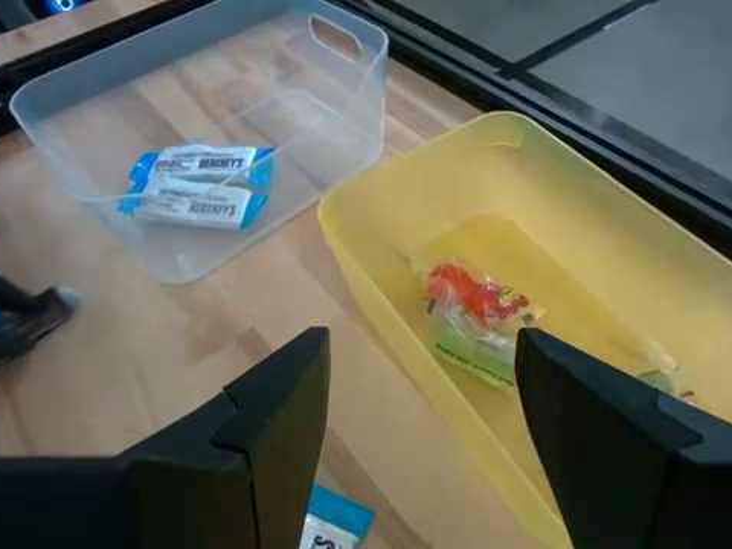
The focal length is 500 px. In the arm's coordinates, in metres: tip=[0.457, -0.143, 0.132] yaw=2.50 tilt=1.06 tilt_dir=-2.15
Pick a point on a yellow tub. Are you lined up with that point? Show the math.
Yellow tub: pixel (494, 200)
Where the gripper would land if lowered straight down: (448, 514)
Error right in the image ≈ 0.040 m
Error up in the image ≈ 0.171 m
Image right, in the arm's axes = (cos(yaw), sin(yaw)) = (cos(2.50), sin(2.50)) = (-0.801, 0.598)
Image up, in the arm's axes = (-sin(yaw), cos(yaw)) = (-0.598, -0.801)
Move = error right × image right + error up × image up = 0.040 × (-0.801, 0.598) + 0.171 × (-0.598, -0.801) = (-0.134, -0.113) m
Target = tip + move = (0.457, -0.143) + (-0.134, -0.113) = (0.323, -0.256) m
Length of the move = √((-0.134)² + (-0.113)²) = 0.175 m
Lined up (within 0.02 m)? 0.175 ≥ 0.02, so no
